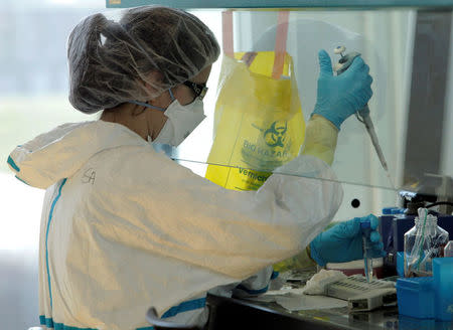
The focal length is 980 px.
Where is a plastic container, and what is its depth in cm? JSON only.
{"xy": [423, 244], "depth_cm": 188.7}
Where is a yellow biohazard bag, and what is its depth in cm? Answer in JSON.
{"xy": [256, 115], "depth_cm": 192.7}
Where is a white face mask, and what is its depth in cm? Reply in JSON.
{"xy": [177, 120], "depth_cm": 188.2}
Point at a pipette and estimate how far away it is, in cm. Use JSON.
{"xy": [363, 111], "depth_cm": 172.8}
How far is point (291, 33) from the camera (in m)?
1.838
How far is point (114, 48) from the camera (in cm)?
180.3
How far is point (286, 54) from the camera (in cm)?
185.6
